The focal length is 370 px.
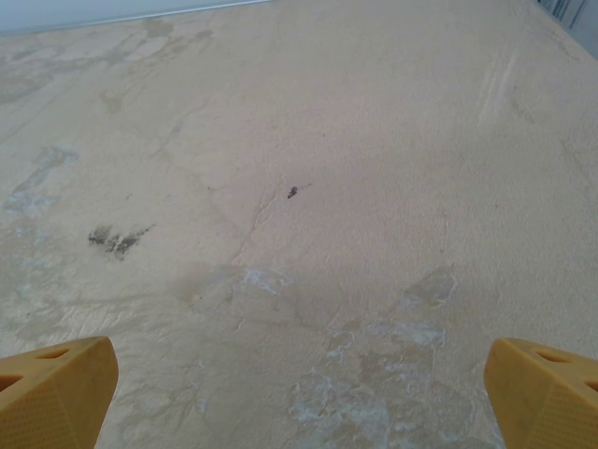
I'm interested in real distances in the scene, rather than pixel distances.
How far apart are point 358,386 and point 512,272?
3.44 inches

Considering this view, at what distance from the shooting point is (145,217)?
204mm

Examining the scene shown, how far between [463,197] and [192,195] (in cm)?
14.9

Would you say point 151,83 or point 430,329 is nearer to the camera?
point 430,329

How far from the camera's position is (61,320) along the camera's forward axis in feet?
0.559

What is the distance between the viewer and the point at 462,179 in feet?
0.658

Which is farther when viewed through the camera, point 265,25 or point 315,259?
point 265,25

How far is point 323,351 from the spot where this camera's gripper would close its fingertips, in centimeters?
6.2

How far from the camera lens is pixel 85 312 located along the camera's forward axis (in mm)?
172

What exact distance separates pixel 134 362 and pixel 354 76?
9.03 inches

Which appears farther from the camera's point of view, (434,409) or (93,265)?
(93,265)

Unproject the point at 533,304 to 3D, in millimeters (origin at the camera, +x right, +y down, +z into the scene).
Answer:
(101, 35, 156)

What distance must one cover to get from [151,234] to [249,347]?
0.084 m

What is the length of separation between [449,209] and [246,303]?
11.3 centimetres

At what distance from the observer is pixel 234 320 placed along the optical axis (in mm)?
163

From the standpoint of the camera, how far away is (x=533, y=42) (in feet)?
0.905

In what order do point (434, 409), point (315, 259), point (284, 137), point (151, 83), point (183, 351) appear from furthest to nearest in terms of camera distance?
point (151, 83) > point (284, 137) > point (315, 259) > point (183, 351) > point (434, 409)

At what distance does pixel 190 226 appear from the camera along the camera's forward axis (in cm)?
19.7

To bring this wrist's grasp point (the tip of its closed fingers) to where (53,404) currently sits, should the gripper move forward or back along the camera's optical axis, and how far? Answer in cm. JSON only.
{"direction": "back", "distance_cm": 2.1}

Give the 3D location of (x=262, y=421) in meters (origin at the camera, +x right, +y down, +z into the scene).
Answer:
(-0.013, 0.075, 0.138)

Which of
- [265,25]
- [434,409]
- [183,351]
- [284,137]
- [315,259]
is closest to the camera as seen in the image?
[434,409]

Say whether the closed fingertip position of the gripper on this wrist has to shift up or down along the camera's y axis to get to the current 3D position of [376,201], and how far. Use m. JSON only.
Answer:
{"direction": "up", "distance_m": 0.045}

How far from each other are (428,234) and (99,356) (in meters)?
0.148

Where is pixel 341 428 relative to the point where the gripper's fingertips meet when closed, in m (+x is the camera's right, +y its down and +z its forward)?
(0.016, 0.042, 0.040)

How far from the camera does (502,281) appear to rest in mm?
163

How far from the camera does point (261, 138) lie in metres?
0.235

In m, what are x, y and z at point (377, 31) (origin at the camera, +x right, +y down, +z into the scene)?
(0.067, -0.159, 0.304)
